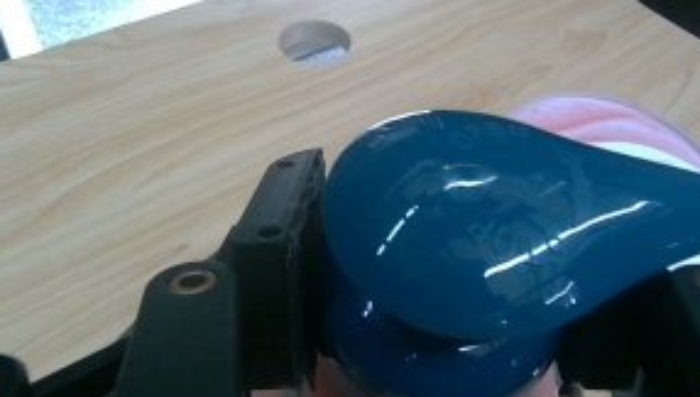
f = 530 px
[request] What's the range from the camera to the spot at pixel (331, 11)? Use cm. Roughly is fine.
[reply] 39
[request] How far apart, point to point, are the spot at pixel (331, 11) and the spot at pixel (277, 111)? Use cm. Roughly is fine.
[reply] 11
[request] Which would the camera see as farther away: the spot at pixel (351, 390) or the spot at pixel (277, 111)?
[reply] spot at pixel (277, 111)
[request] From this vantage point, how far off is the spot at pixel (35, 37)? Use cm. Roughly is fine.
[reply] 128
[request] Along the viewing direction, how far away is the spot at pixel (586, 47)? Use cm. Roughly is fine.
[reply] 37
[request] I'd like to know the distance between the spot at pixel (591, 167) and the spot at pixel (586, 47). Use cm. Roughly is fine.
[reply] 34
